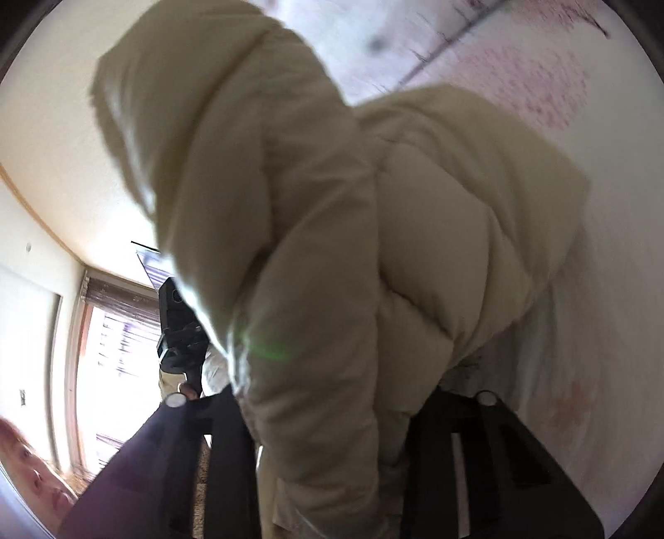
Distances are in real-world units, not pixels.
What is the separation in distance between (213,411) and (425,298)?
0.074m

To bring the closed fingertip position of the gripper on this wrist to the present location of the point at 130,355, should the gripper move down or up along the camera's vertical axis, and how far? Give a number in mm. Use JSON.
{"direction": "down", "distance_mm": 1133}

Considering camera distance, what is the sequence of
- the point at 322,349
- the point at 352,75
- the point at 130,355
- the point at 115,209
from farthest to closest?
the point at 130,355, the point at 115,209, the point at 352,75, the point at 322,349

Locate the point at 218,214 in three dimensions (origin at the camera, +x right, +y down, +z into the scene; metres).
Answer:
(-0.026, -0.013, 0.054)

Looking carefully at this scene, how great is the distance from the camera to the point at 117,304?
8.587ft

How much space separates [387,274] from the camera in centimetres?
6.5

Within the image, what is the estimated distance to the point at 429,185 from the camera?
66mm

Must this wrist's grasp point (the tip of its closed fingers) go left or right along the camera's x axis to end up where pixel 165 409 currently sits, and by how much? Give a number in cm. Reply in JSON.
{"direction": "left", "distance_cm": 5.6}

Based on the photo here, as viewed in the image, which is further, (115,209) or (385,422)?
(115,209)

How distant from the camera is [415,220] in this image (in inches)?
2.53

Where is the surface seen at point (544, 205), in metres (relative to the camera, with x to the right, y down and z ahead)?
(0.078, -0.024, 0.066)

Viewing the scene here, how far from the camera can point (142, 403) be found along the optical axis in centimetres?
237.6

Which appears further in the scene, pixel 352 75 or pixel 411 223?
pixel 352 75

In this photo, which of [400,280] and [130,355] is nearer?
[400,280]

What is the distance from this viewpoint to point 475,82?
128 millimetres

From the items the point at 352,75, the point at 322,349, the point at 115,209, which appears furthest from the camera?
the point at 115,209

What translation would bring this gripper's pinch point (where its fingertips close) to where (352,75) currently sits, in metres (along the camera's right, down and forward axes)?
(0.022, -0.251, 0.089)

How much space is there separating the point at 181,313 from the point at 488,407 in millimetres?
319

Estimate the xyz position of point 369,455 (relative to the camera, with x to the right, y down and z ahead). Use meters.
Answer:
(0.010, 0.049, 0.054)

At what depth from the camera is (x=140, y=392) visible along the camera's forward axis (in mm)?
2435

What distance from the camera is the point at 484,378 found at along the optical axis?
0.094 metres

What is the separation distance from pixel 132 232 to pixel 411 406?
1.382m

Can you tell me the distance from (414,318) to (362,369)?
2.0 cm

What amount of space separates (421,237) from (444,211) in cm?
1.2

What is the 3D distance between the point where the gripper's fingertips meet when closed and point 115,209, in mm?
1243

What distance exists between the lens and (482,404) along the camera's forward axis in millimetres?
68

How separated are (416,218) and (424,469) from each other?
0.068 meters
